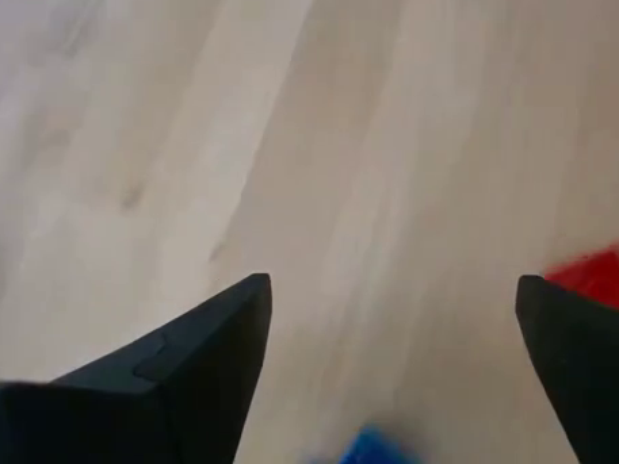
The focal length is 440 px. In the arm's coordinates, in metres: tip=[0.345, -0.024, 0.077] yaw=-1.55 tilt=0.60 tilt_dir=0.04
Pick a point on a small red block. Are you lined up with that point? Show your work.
Small red block: pixel (598, 276)
Going straight down, the gripper lands at: (380, 317)
Offset right in the picture ≈ 0.084 m
Offset up in the picture ≈ 0.013 m
Picture right, in the arm's axes = (cos(yaw), sin(yaw)) = (cos(-1.55), sin(-1.55)) = (0.021, -1.000)
Picture up, in the arm's axes = (-sin(yaw), cos(yaw)) = (1.000, 0.021)
Move = offset right × picture right + offset up × picture up = 0.084 × (0.021, -1.000) + 0.013 × (1.000, 0.021) = (0.015, -0.084) m
New position = tip + move = (0.345, -0.024) + (0.015, -0.084) = (0.360, -0.108) m
Distance to move = √(0.015² + (-0.084)²) = 0.085 m
Lined up (within 0.02 m)? 0.085 ≥ 0.02, so no
